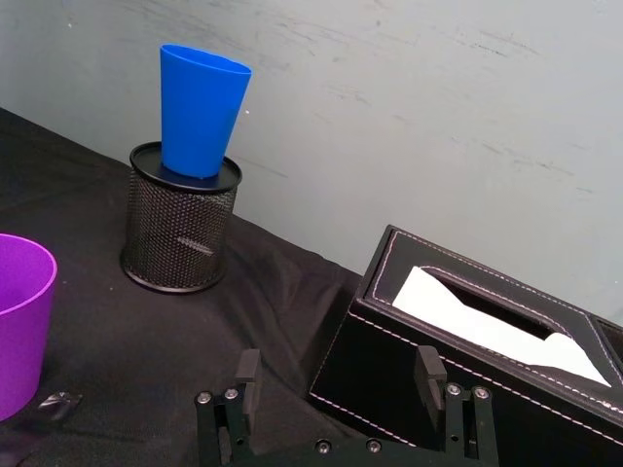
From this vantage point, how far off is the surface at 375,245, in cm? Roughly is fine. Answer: 74
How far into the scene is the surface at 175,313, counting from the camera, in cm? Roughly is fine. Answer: 29
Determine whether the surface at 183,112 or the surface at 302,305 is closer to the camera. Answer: surface at 183,112
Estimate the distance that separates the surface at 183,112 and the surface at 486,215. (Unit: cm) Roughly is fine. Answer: 55
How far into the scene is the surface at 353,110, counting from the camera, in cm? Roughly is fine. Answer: 65
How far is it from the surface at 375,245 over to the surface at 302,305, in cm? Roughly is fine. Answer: 41
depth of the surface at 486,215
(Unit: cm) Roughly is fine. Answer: 65
